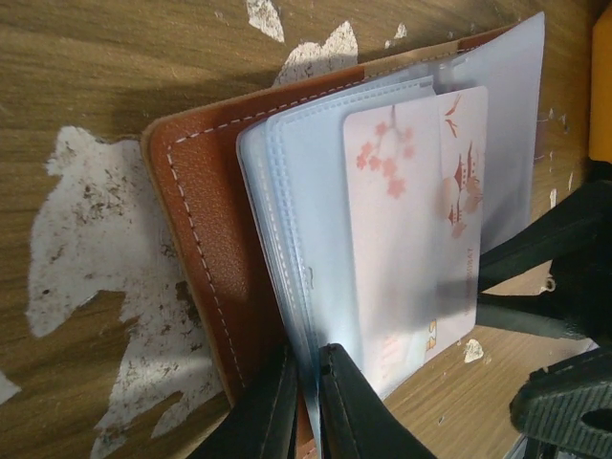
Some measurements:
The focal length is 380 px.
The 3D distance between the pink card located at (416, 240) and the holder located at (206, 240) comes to 6.4 centimetres.
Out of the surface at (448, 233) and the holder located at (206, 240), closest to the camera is the holder located at (206, 240).
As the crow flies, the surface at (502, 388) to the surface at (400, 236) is 21.3 centimetres.
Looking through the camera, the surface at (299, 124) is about 7.3 centimetres away.
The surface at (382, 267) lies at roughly 10.1 centimetres from the camera.
